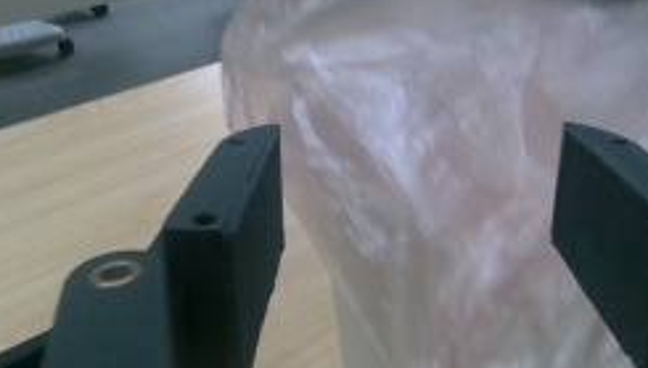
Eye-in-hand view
I need to know: is the spot at (310, 326) nearer the camera than the spot at (35, 128) is?
Yes
I need to know: is the spot at (622, 266) nearer the camera than the spot at (56, 274) is?
Yes
I need to know: is the spot at (268, 329) nearer the camera than the spot at (152, 88) is?
Yes
Is the spot at (199, 297) out past 3 cm from the camera?
Yes
How far are the spot at (56, 274) and the spot at (310, 326) from each other? Roughly is fine.
16 cm
If you measured straight from the spot at (622, 266) to the spot at (35, 128) with a ruler, what would you get? Roughly is fine.
51 cm
